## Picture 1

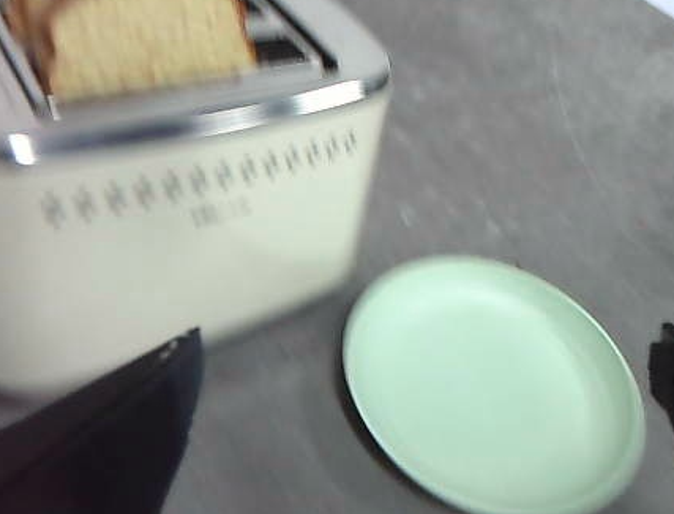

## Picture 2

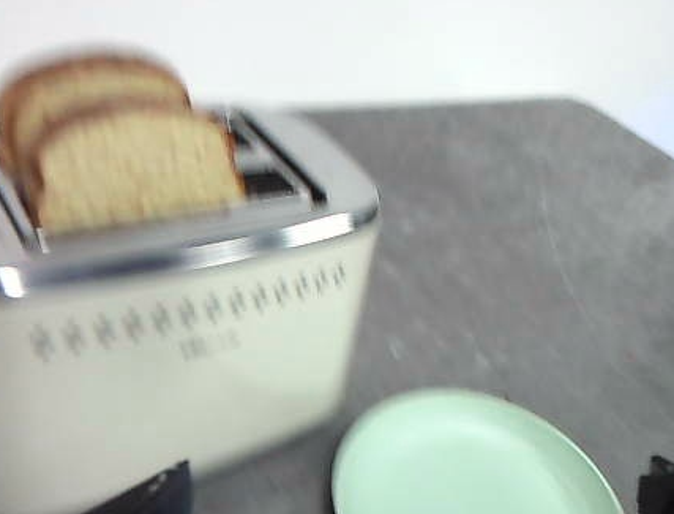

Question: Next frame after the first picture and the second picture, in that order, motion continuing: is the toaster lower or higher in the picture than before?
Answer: Lower.

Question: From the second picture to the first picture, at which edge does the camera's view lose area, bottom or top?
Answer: Top.

